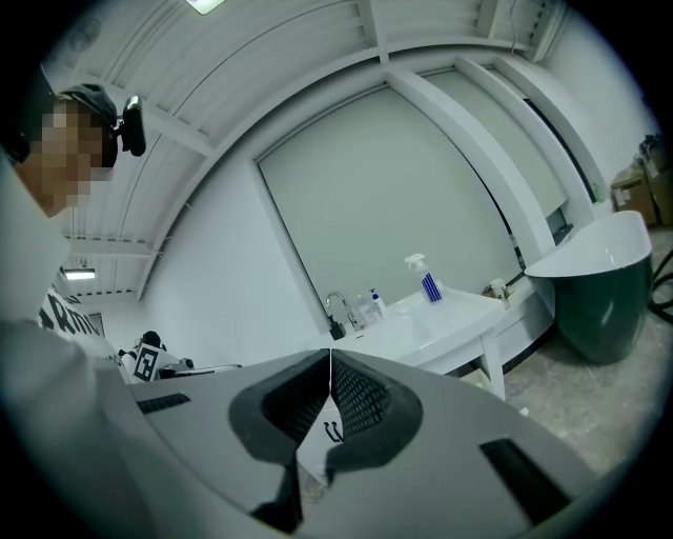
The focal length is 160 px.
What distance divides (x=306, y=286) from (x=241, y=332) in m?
0.707

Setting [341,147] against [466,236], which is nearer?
[466,236]

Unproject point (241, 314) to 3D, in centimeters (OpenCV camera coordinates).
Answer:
(-75.4, 34.9, 118.4)

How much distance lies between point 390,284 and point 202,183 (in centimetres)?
225.2

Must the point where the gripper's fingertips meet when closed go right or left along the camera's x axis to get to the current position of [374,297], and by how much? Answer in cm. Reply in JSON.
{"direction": "right", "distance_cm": 22.9}

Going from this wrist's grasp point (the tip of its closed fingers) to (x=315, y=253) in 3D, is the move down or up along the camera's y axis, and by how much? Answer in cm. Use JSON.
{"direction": "up", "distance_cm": 19.4}

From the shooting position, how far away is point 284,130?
1202 mm

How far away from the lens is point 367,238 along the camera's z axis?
108.2cm

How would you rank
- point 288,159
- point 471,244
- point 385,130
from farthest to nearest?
point 288,159
point 385,130
point 471,244

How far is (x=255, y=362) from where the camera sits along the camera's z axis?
1160mm

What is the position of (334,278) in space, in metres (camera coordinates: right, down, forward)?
(0.014, 0.048, 1.149)

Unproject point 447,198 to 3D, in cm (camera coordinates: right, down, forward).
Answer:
(81.1, -52.1, 92.7)

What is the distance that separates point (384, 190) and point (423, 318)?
2.967 feet

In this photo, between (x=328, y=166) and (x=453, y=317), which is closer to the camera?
(x=453, y=317)

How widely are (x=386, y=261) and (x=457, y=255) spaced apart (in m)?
0.508

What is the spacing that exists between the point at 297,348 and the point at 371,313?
58.2 cm

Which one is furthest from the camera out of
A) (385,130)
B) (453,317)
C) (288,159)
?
(288,159)

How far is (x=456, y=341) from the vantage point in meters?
0.335

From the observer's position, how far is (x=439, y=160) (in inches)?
36.41

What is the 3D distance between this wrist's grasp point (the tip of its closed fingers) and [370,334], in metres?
0.743

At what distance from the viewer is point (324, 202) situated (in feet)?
3.829

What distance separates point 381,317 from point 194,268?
6.199 ft

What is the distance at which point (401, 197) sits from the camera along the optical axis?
3.328 feet

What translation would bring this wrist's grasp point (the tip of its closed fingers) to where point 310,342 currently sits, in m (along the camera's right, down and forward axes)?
(-0.138, 0.409, 0.876)

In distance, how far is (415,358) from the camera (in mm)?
365

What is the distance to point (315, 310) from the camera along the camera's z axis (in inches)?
43.15

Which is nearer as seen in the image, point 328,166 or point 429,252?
point 429,252
